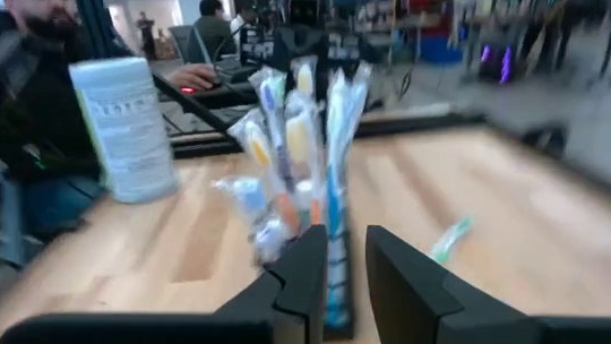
depth diff the spot at pixel (556, 45) - the spot at pixel (530, 177) - 152.7 in.
the spot at pixel (261, 338) distance from the spot at pixel (381, 168) - 23.6 in.
the spot at pixel (547, 80) distance from the spot at pixel (530, 177) - 196.6 in.
z offset the spot at pixel (609, 205) from the spot at pixel (261, 338) - 16.0 in.
sensor-to-spot at pixel (547, 80) distance - 179.5 in.
depth reading for the spot at pixel (381, 168) - 24.4 in.
